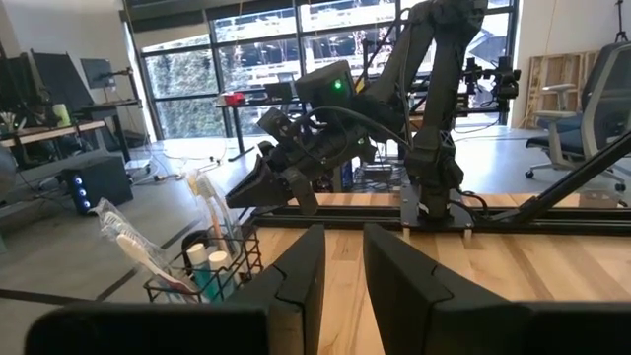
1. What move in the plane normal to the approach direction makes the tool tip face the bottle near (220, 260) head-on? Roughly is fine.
Adjust 13 centimetres to the left and 17 centimetres down.
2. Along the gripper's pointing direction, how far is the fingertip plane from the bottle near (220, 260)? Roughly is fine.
Still 23 centimetres.
